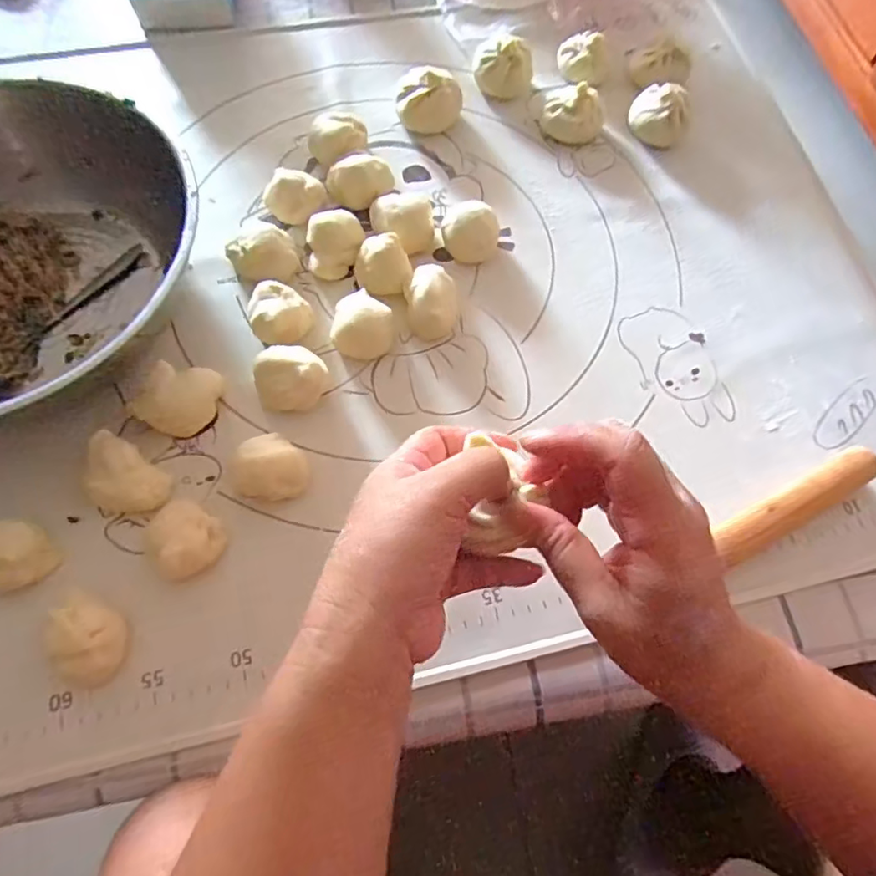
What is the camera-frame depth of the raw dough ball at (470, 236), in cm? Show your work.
Opposite edges: (471, 200), (471, 264)
Physical span parallel to the image plane: about 5.0 cm
Apparent span = 264 - 200 = 64 px
Focal length: about 570 px
Distance from the camera = focal length * physical span / apparent span = 570 * 5.0 / 64 = 44.5 cm
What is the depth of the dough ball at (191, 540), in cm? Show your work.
Opposite edges: (154, 565), (221, 521)
Physical span parallel to the image plane: about 4.8 cm
Apparent span = sqrt((221 - 154)^2 + (565 - 521)^2) = 80 px
Distance from the camera = focal length * physical span / apparent span = 570 * 4.8 / 80 = 34.2 cm
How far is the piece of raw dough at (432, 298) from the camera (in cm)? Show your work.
Opposite edges: (432, 264), (432, 342)
Physical span parallel to the image plane: about 5.7 cm
Apparent span = 342 - 264 = 78 px
Distance from the camera = focal length * physical span / apparent span = 570 * 5.7 / 78 = 41.7 cm
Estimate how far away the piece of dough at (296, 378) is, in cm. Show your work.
Opposite edges: (253, 379), (330, 379)
Physical span parallel to the image plane: about 5.2 cm
Apparent span = 330 - 253 = 77 px
Distance from the camera = focal length * physical span / apparent span = 570 * 5.2 / 77 = 38.5 cm
